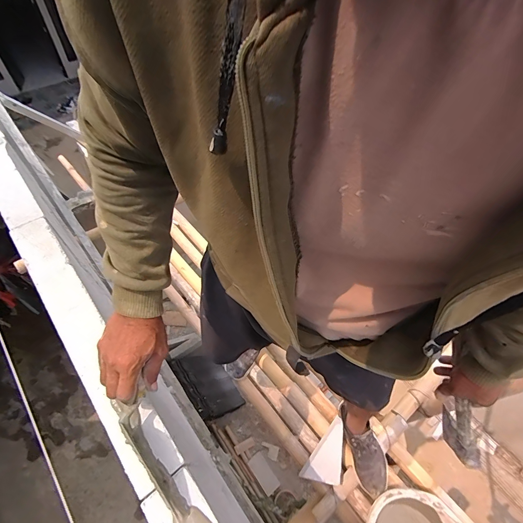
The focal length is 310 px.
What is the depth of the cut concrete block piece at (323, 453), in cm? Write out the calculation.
Endpoints: (340, 417), (303, 478)
Real span: about 25.4 cm
Span in the image = sqrt((340 - 303)^2 + (478 - 417)^2) = 71 px
Depth = focal length * real span / span in the image = 310 * 25.4 / 71 = 110.9 cm
